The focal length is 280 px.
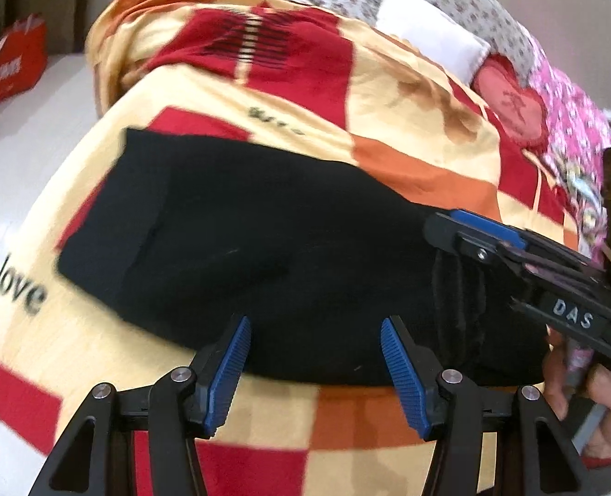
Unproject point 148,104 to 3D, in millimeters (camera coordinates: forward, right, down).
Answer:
(207, -144, -131)

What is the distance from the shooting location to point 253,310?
0.459 ft

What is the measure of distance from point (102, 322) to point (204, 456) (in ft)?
0.299

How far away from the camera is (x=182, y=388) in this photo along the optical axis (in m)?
0.068

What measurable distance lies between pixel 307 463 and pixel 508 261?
5.98 inches

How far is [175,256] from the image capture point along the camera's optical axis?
0.130 metres

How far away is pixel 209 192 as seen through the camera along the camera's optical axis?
6.25 inches

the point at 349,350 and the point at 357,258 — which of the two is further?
the point at 357,258

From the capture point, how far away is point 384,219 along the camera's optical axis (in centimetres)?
18.8

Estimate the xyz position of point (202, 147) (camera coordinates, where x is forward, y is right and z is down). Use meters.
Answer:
(0.169, -0.068, -0.066)

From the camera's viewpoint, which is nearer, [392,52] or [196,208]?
[196,208]

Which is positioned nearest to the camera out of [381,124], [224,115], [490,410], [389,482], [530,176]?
[490,410]

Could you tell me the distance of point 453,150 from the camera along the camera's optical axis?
332mm

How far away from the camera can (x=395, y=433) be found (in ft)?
0.502

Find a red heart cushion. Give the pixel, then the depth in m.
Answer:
[511,105], 0.704 m

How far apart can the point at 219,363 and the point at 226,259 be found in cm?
6.5

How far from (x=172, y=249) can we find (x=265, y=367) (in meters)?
0.077

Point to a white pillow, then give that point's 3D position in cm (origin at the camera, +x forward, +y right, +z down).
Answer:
[429,35], at (59.9, 35.3, -62.4)

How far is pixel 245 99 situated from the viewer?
0.814 ft
